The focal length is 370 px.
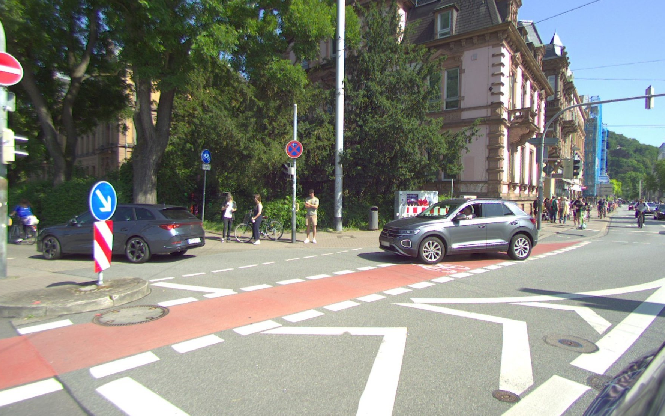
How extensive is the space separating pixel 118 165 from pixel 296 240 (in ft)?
36.5

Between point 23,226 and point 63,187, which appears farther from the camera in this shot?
point 63,187

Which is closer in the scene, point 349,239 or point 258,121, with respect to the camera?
point 349,239

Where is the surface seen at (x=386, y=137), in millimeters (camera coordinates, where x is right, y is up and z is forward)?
(2416, 3026, 16731)

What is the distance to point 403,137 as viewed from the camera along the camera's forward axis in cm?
1568

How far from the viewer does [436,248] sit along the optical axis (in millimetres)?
8969

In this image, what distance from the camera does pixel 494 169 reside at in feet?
65.2

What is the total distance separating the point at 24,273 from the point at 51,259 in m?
2.01

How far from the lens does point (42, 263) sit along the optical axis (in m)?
9.24

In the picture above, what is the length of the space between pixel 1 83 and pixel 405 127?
38.0 ft

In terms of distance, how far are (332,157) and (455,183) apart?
823 cm

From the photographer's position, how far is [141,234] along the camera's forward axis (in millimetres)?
8922

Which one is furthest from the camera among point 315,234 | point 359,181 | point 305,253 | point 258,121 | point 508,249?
point 359,181

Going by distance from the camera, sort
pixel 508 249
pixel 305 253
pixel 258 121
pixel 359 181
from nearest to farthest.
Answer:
pixel 508 249, pixel 305 253, pixel 258 121, pixel 359 181

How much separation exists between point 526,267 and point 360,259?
3859 millimetres

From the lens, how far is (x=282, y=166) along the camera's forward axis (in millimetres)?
13257

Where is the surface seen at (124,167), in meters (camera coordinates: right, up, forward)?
(-10.44, 1.94, 18.35)

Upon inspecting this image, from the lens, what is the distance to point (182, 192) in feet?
62.9

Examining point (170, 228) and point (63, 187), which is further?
point (63, 187)

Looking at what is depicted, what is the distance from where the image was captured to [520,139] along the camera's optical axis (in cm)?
2096

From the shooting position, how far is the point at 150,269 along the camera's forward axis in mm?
8369

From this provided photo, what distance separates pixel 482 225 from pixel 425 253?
1.69 meters

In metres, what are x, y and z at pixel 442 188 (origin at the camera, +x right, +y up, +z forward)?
(6.34, 1.11, 21.66)
